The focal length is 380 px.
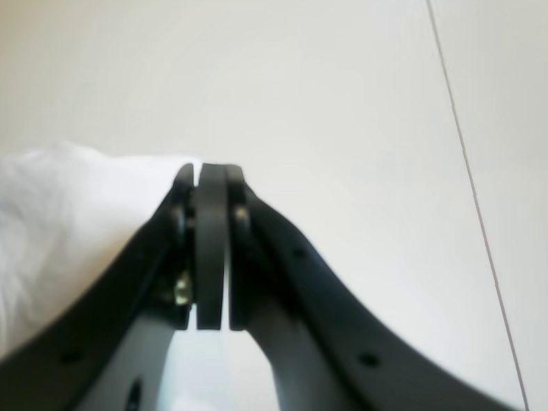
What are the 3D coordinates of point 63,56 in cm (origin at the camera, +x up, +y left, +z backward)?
(13.6, 19.2, -33.0)

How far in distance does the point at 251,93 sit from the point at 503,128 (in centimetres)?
21.1

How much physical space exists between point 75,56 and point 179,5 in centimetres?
11.2

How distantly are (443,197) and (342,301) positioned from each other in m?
0.273

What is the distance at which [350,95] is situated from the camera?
0.345 metres

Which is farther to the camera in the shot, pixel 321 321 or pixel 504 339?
pixel 504 339

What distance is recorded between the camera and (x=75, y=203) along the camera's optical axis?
0.265m

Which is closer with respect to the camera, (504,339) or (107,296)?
(107,296)

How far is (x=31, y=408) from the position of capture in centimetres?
4.2

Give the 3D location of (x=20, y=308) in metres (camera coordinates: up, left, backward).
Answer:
(-0.067, 0.164, -0.224)

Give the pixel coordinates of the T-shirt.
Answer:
(8, 236)

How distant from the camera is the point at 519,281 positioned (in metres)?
0.297

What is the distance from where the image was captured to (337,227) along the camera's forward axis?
0.970 feet

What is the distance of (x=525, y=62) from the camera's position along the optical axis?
383mm

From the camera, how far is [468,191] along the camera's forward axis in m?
0.321

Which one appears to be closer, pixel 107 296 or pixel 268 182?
pixel 107 296

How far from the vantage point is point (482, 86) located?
36.7 cm

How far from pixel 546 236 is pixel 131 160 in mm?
319
